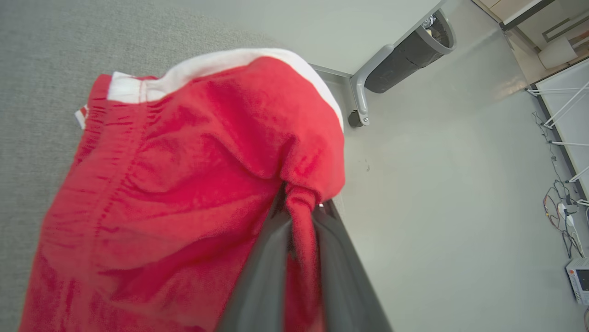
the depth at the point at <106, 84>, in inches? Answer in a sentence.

In camera coordinates, the point at <106, 84> has a depth of 6.5 inches.

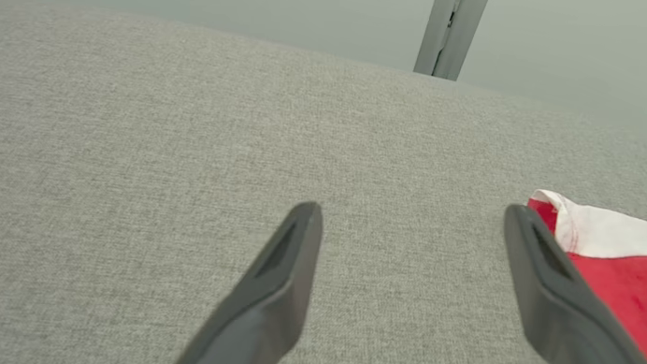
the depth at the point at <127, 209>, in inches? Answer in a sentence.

In camera coordinates, the point at <127, 209> has a depth of 8.6 inches.

